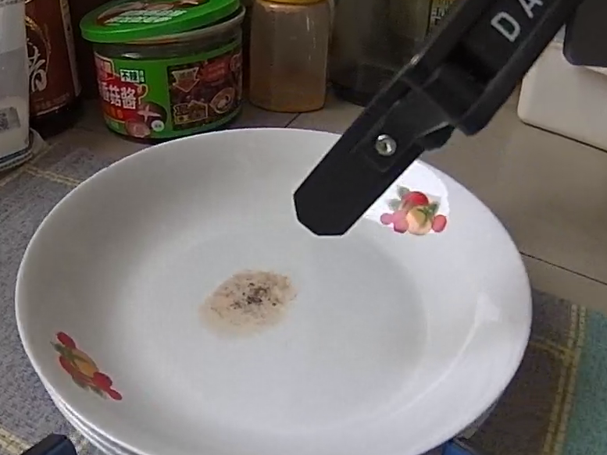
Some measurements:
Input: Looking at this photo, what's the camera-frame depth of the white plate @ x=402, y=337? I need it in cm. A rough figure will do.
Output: 22
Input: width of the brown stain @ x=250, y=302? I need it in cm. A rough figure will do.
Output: 3
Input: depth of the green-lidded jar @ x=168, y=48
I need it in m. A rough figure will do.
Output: 0.31
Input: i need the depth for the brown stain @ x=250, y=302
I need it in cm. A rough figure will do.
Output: 23
